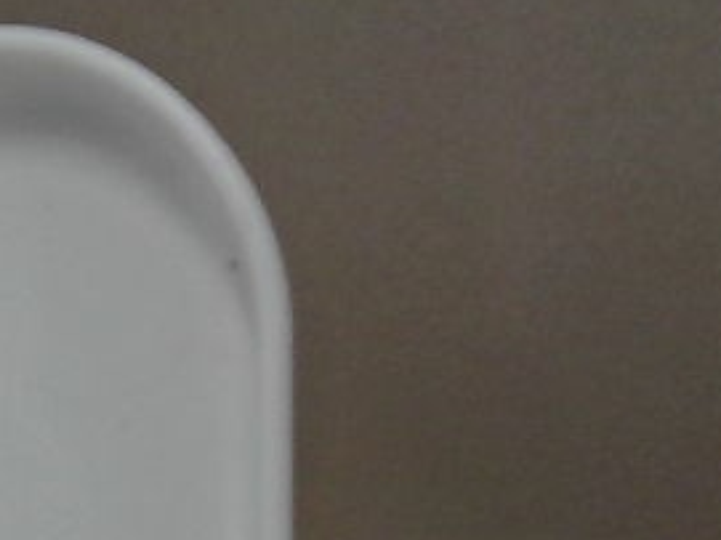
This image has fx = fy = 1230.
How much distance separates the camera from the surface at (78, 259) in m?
about 0.193 metres
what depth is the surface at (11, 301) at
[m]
about 0.192 metres
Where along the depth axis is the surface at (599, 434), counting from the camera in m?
about 0.207 metres
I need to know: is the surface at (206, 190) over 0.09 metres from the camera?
yes
